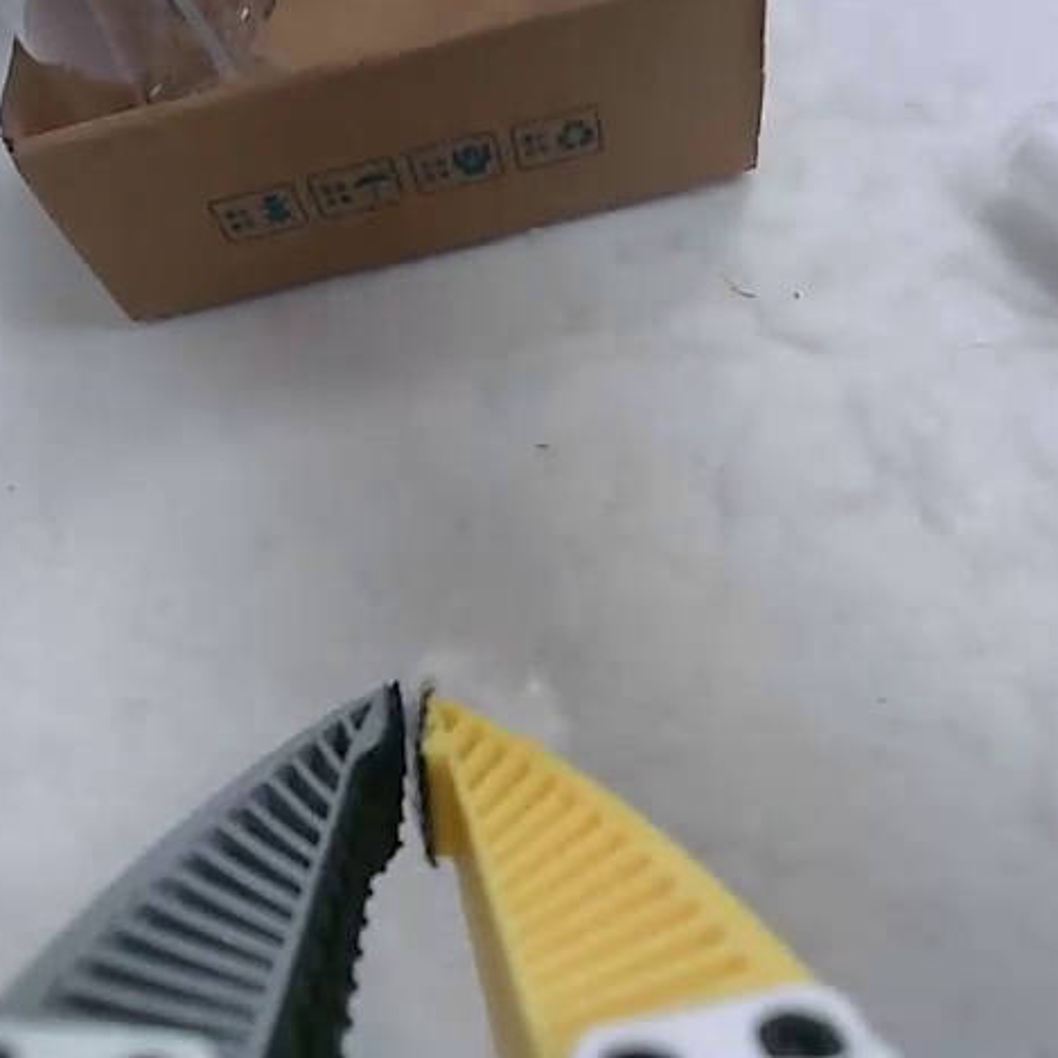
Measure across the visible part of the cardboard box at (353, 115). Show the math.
Real span ≈ 17.3 cm
Opposite edges: (35, 192), (763, 17)
Span in pixels = sqrt((763 - 35)^2 + (192 - 17)^2) = 749 px
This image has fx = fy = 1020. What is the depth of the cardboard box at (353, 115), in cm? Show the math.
Distance = focal length * real span / span in pixels = 1020 * 17.3 / 749 = 23.6 cm
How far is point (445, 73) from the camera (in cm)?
23.0
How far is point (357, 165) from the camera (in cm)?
24.8
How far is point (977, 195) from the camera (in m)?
0.236
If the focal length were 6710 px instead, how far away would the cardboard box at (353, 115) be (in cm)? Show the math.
Distance = focal length * real span / span in pixels = 6710 * 17.3 / 749 = 155.0 cm
